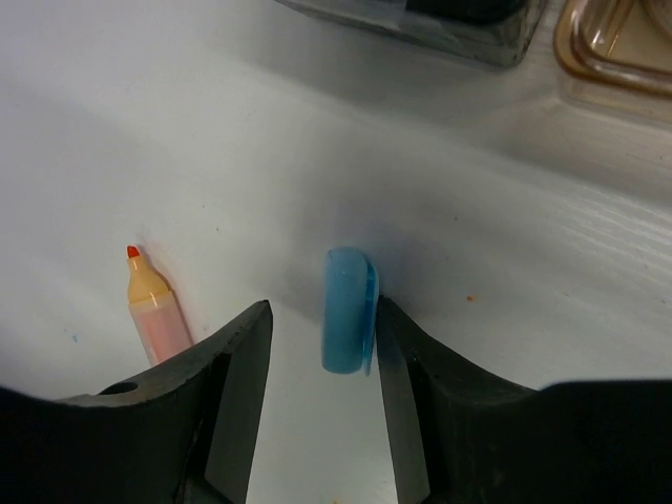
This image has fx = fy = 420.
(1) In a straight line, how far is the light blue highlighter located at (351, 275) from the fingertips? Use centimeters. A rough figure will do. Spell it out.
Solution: Two centimetres.
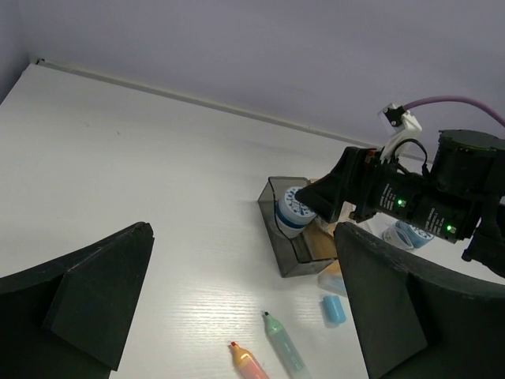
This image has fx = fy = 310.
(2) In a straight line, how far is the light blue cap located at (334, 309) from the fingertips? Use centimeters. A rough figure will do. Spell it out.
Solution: Thirty-seven centimetres.
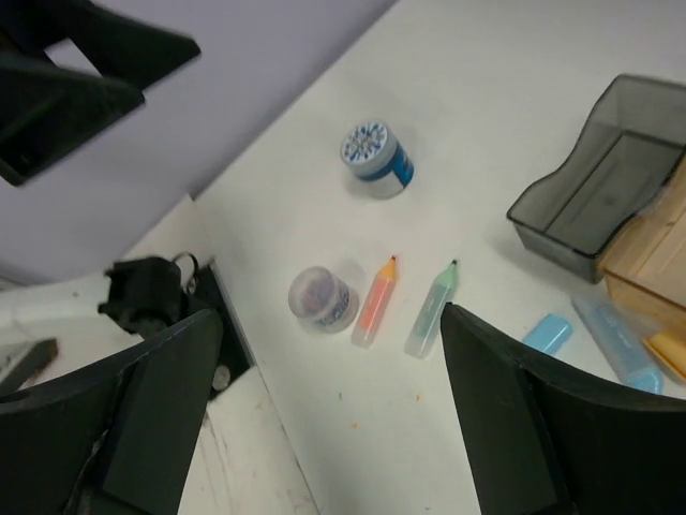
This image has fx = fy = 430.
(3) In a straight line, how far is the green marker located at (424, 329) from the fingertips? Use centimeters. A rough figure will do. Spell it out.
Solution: Twenty-nine centimetres.
